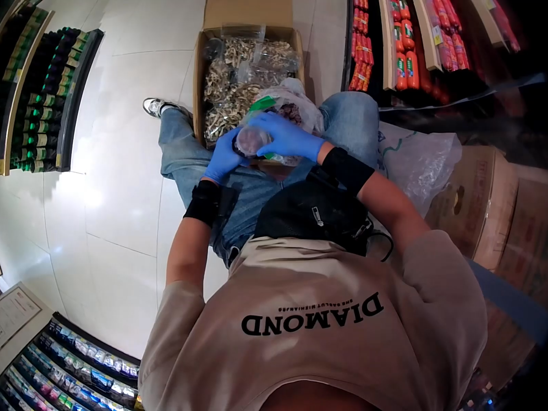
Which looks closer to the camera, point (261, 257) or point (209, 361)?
point (209, 361)

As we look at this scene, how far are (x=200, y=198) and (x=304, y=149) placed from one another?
259 millimetres

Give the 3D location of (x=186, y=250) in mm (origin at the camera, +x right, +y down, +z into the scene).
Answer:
(-172, 90, 387)

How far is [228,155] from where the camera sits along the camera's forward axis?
516mm

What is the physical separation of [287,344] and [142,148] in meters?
1.106

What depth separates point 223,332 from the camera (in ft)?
0.758

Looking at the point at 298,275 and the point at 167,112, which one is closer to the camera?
the point at 298,275

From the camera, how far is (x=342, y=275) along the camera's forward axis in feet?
0.976

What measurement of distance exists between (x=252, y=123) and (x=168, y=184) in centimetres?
73.4

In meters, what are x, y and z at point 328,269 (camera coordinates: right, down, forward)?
(0.090, 0.104, 0.325)

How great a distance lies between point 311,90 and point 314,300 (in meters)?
0.996

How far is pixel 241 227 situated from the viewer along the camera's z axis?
48.8 cm

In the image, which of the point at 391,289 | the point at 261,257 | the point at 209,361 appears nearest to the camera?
the point at 209,361

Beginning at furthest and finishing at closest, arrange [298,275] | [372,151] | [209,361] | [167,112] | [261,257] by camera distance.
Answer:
1. [167,112]
2. [372,151]
3. [261,257]
4. [298,275]
5. [209,361]

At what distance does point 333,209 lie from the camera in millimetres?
421

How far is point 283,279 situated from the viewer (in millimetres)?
341

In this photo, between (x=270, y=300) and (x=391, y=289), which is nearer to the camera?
(x=391, y=289)

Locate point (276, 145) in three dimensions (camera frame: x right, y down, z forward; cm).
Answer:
(0.8, -13.6, 46.9)

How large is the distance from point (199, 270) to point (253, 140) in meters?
0.343

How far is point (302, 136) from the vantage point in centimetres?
42.9

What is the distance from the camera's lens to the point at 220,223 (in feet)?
1.605

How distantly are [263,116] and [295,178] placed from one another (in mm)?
168

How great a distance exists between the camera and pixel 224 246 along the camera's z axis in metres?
0.494
